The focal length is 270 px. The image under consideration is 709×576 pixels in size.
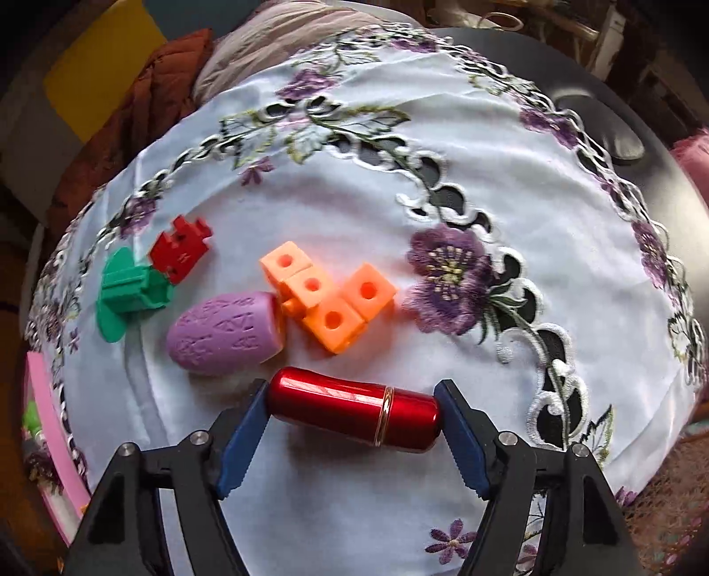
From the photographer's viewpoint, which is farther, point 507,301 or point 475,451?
point 507,301

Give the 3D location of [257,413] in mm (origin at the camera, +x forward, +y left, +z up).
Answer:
(95, 37, -40)

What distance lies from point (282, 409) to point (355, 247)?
3.62 inches

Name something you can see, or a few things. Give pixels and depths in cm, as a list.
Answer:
- red block (178, 250): 14.7 cm
- shiny red tube (346, 405): 9.9 cm

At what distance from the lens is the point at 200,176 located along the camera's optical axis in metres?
0.187

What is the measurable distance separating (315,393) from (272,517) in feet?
0.297

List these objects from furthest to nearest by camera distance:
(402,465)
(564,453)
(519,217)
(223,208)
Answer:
(223,208) → (519,217) → (402,465) → (564,453)

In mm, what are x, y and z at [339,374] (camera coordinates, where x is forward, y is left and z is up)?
(132, 7, -32)

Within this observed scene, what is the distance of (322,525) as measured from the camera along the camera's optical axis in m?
0.111

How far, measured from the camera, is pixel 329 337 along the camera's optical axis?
117 mm

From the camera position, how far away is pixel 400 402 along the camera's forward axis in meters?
0.098

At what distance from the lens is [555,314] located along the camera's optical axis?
0.388 ft

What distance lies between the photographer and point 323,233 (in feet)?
0.504

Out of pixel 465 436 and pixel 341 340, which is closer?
pixel 465 436

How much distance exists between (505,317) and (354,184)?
4.63 inches

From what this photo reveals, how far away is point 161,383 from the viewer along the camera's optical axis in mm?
147

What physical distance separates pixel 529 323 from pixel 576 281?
0.046 m

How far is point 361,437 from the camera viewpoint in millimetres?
97
